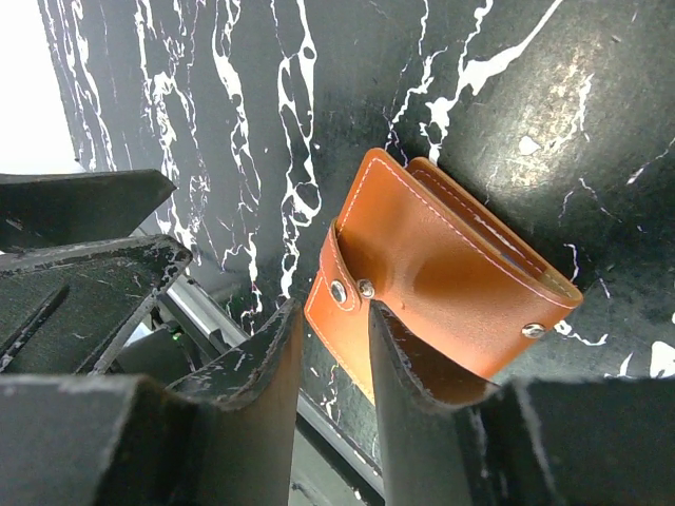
Looking through the camera, pixel (322,427) is about 10.6in away.
The camera depth at pixel (211,132) is 9.5in.
The segment joining pixel (211,132) and pixel (322,427) has a length of 7.8in.
A string stretched from pixel (32,58) to pixel (41,130) would measure 3.0in.
Pixel (524,65) appears at a camera distance of 4.5in.
The image puts pixel (270,125) at a depth of 7.9in.
